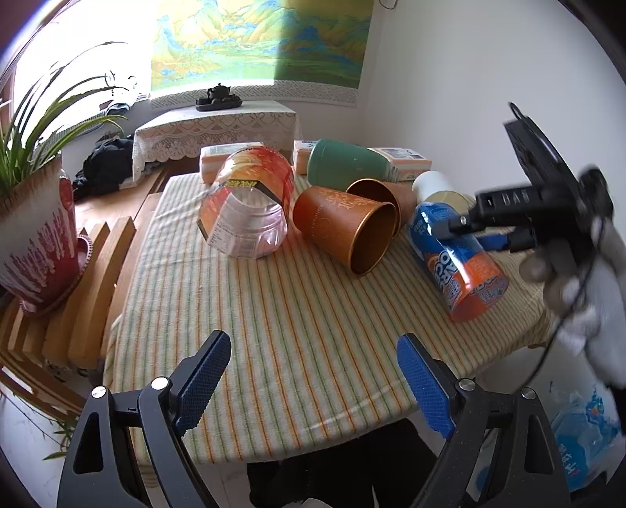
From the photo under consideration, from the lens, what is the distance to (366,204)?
0.209m

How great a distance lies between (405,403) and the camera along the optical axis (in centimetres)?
15.3

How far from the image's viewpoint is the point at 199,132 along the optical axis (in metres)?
0.898

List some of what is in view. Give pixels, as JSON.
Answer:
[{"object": "clear red-labelled cup", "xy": [245, 211]}, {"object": "potted plant", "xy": [34, 230]}]

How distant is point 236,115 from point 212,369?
3.717ft

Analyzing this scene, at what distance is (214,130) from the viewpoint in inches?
36.06

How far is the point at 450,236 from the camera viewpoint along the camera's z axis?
0.633 ft

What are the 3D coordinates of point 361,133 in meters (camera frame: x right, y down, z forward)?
(0.404, -1.120, 1.804)

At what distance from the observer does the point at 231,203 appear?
19.6 cm

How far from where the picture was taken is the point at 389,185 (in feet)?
0.829

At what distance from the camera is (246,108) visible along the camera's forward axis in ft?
3.415

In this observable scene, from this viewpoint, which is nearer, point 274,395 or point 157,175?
point 274,395

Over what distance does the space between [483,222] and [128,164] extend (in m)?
1.568

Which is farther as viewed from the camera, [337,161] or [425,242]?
[337,161]

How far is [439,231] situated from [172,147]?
1.184 m

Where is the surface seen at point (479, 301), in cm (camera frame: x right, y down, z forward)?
(14.7, 3.2, 17.5)

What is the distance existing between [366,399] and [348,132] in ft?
6.798

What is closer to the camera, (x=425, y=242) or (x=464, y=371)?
(x=464, y=371)
